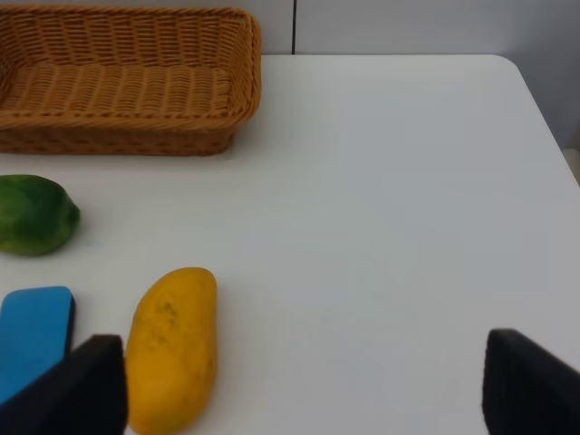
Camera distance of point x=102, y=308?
0.426 m

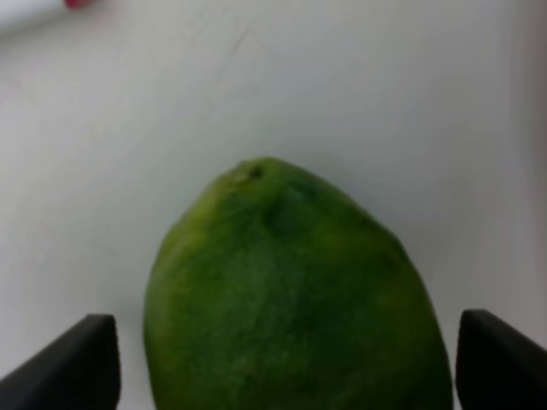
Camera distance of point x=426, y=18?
0.130 m

